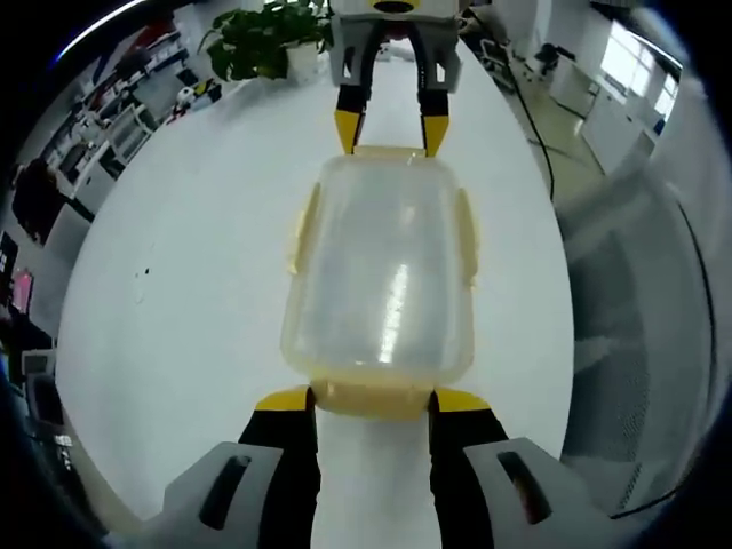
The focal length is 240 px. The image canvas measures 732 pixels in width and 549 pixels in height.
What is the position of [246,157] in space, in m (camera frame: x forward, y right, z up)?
(0.336, -0.213, 0.199)

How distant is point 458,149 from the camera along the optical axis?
1.033ft

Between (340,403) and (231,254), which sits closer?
(340,403)

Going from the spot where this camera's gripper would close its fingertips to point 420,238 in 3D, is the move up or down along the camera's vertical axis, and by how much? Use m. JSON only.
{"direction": "up", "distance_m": 0.080}

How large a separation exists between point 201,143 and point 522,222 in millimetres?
629

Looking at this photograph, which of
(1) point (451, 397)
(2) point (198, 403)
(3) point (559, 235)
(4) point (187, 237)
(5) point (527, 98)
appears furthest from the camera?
(5) point (527, 98)

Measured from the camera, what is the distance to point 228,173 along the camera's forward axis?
12.77 inches

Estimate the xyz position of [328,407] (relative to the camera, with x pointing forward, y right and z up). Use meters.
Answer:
(0.112, -0.023, -0.069)

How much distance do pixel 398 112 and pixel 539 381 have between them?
45.2 centimetres

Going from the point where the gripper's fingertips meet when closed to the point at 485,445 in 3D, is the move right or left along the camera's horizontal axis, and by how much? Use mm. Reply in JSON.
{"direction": "right", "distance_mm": 37}

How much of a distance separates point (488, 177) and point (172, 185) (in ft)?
1.85

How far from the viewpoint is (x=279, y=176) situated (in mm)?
306

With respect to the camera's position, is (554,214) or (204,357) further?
(554,214)

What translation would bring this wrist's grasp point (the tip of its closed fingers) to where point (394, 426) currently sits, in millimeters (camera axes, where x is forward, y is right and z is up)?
(59, 22, -82)

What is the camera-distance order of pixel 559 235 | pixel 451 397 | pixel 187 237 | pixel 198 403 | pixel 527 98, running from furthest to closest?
pixel 527 98, pixel 187 237, pixel 559 235, pixel 198 403, pixel 451 397

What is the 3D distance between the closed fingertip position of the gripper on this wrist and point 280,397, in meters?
0.05

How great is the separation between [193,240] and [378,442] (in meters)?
0.34

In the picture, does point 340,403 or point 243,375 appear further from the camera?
point 243,375

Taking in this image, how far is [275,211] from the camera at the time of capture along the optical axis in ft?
0.92

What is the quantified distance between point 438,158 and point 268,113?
0.37 metres

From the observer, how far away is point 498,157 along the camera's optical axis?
1.013 ft

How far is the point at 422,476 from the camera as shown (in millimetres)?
161

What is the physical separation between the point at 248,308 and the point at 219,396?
0.342 ft

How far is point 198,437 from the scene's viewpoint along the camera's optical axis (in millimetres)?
173

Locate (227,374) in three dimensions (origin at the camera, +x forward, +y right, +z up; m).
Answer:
(0.205, -0.151, -0.103)

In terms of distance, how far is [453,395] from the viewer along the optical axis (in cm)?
9.4

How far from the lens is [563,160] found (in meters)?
1.44
